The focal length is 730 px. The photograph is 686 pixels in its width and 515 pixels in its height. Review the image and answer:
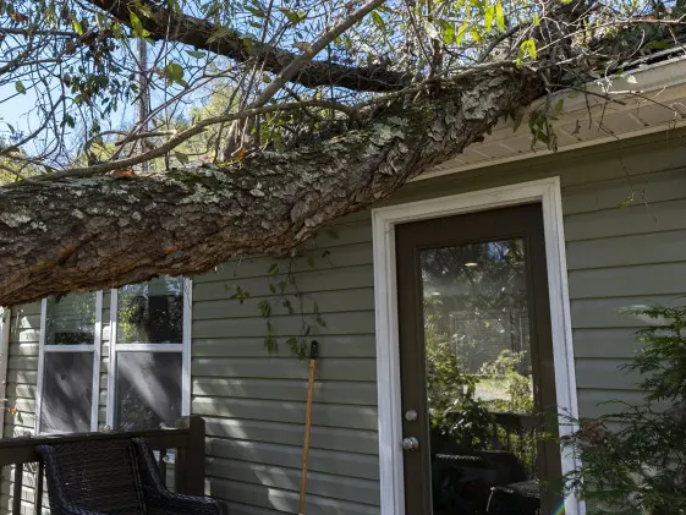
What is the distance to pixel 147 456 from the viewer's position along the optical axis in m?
4.23

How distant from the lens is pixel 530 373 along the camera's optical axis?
147 inches

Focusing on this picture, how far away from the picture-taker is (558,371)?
11.8ft

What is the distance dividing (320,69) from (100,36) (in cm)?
112

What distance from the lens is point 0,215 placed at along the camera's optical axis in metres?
1.71

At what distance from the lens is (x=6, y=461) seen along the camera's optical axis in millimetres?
3608

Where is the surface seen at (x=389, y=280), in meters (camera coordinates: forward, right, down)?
(4.24, 0.23, 0.13)

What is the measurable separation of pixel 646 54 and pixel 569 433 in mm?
1627

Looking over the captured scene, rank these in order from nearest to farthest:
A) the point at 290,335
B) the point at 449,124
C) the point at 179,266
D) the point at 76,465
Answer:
the point at 179,266, the point at 449,124, the point at 76,465, the point at 290,335

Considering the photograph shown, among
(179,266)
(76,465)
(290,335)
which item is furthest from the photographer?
(290,335)

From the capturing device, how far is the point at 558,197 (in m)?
3.71

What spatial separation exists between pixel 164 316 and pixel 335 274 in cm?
170

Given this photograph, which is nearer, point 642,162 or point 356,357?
point 642,162

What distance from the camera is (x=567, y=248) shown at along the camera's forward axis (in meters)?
3.64

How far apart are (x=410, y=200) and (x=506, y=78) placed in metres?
1.04

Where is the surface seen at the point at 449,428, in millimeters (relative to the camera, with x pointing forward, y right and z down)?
(3961, 516, 887)

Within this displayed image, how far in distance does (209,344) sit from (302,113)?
246cm

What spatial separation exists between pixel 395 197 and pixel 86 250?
2.58 meters

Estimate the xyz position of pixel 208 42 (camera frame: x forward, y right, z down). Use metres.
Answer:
(3.28, -0.62, -0.99)

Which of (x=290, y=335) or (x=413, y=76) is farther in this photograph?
(x=290, y=335)

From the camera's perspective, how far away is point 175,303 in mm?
5421

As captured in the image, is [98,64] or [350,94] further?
[350,94]

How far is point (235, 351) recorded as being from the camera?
496 centimetres
